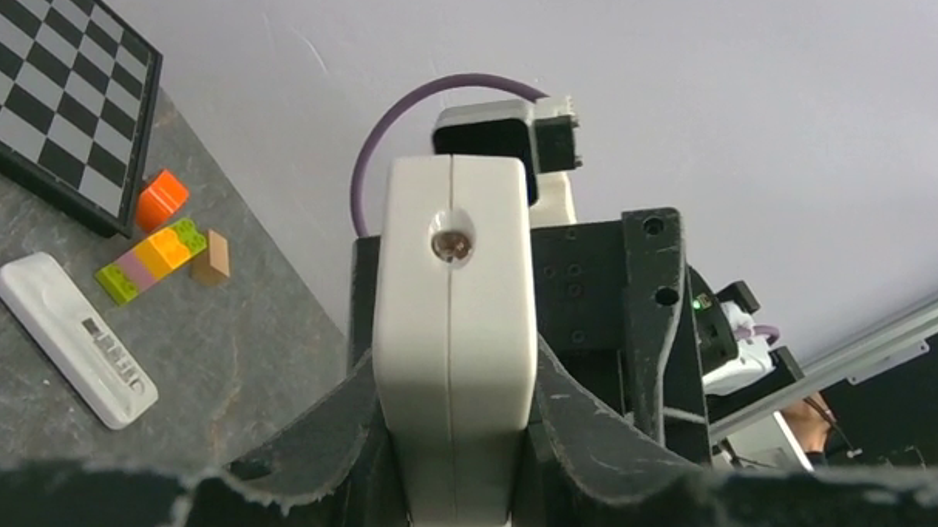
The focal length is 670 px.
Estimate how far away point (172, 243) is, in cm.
53.8
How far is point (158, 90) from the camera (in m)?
0.710
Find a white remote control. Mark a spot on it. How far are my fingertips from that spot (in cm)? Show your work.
Where the fingertips would meet: pixel (459, 334), depth ≈ 14.9 cm
White remote control: pixel (36, 288), depth ≈ 43.9 cm
Ahead = object depth - fingertip depth = 43.9 - 14.9 = 29.0 cm
Right of the fingertips ≈ -28.4 cm
Down from the fingertips ≈ 0.6 cm
Straight-line distance = √(ahead² + right² + down²) = √(29.0² + (-28.4)² + 0.6²) = 40.6 cm
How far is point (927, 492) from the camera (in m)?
0.033
